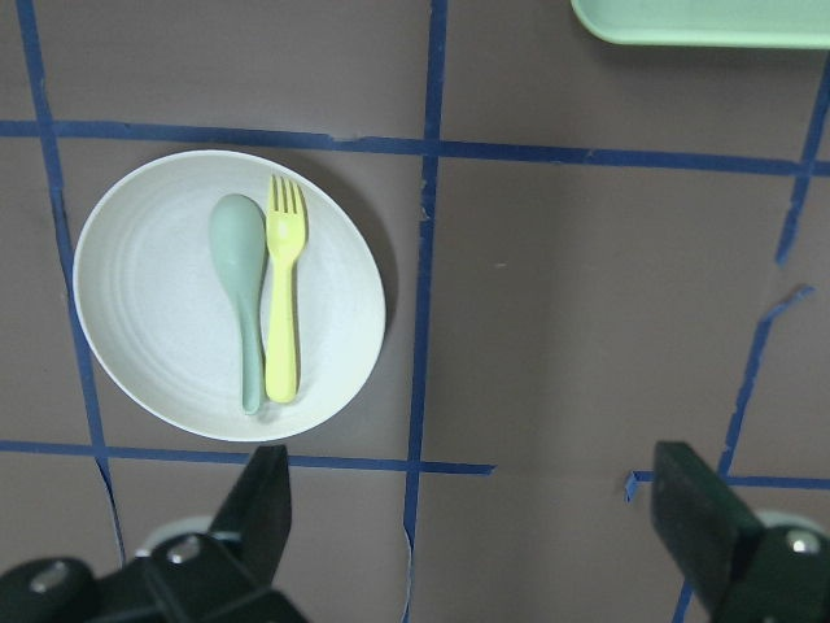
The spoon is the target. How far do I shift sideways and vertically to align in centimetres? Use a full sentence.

Aligning the claw with the spoon in the gripper's own frame takes 13.6 cm left and 4.6 cm up.

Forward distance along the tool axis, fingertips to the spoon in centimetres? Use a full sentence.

The along-axis distance from the fingertips to the spoon works out to 23.8 cm.

